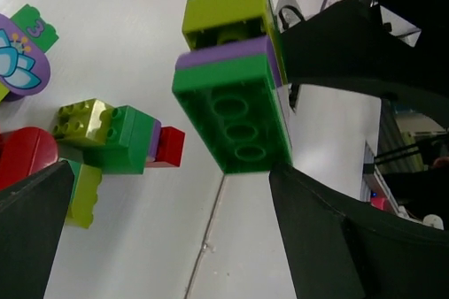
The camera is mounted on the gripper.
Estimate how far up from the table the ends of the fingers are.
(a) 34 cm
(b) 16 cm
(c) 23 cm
b
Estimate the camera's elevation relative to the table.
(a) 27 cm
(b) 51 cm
a
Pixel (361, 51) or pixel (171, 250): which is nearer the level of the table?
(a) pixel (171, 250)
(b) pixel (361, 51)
a
